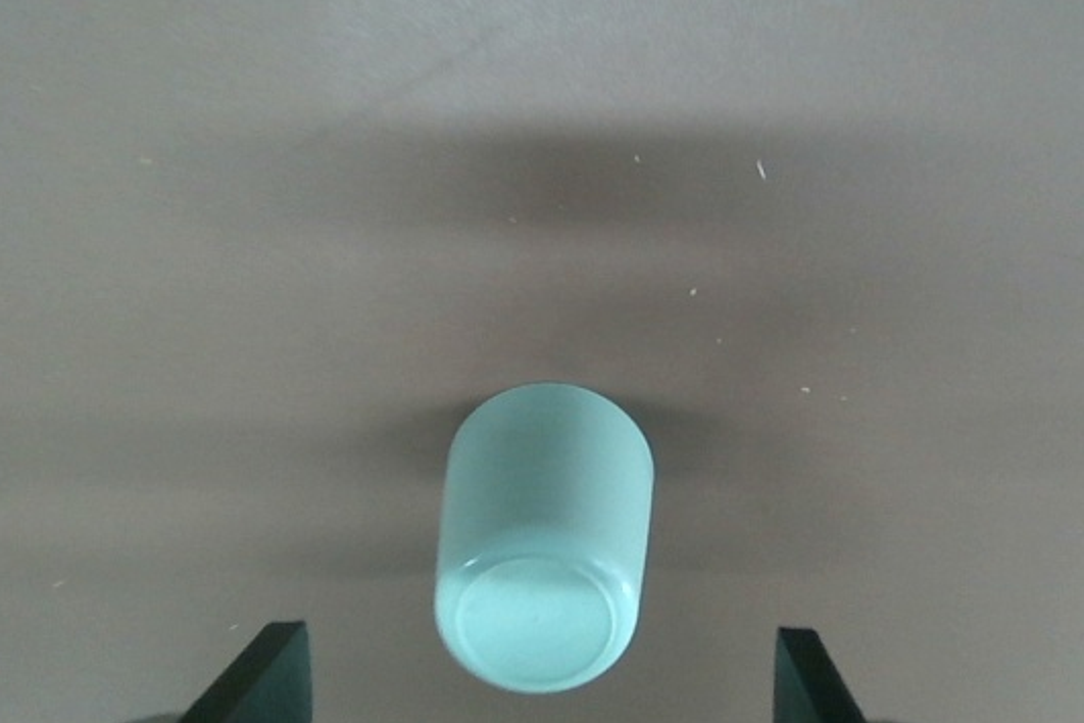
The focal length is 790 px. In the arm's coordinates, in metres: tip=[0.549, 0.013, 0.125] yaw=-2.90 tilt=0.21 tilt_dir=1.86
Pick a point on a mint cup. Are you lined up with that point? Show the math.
Mint cup: at (544, 538)
Spot straight below the gripper: (560, 499)
Error right in the image ≈ -0.004 m
Error up in the image ≈ -0.003 m
Image right, in the arm's axes = (cos(yaw), sin(yaw)) = (cos(-2.90), sin(-2.90)) = (-0.971, -0.239)
Image up, in the arm's axes = (-sin(yaw), cos(yaw)) = (0.239, -0.971)
Move = error right · image right + error up · image up = -0.004 · (-0.971, -0.239) + (-0.003) · (0.239, -0.971) = (0.003, 0.004) m
Goal = tip + move = (0.549, 0.013) + (0.003, 0.004) = (0.552, 0.017) m
Distance to move = √(0.003² + 0.004²) = 0.005 m
Lined up (within 0.02 m)? 0.005 < 0.02, so yes
